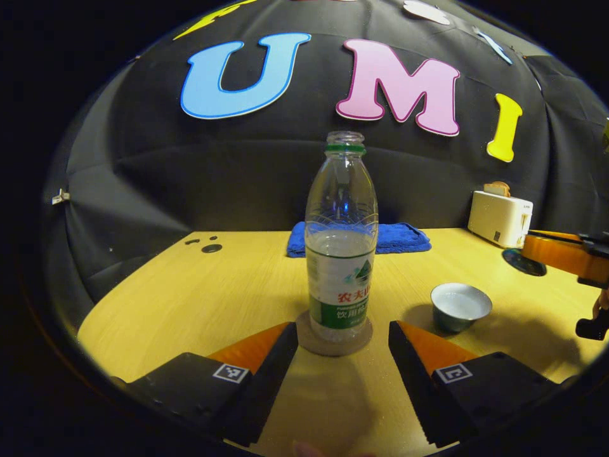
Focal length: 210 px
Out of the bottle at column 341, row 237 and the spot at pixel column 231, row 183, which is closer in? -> The bottle at column 341, row 237
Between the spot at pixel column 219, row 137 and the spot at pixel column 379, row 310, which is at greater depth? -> The spot at pixel column 219, row 137
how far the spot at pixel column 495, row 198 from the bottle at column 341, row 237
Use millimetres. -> 596 millimetres
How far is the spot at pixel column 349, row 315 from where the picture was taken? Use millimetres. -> 173 millimetres
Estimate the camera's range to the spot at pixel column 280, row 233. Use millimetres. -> 560 millimetres
